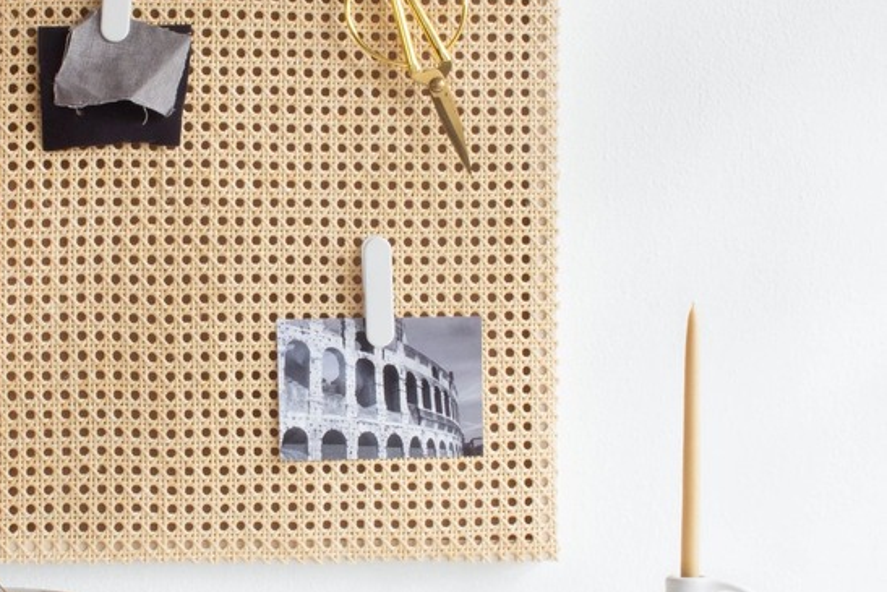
The estimate for the length of the beige candle seen at [689, 456] is 0.19 m.
Measured end to end, the photo of colosseum seen at [381, 390] is approximately 0.15 m.
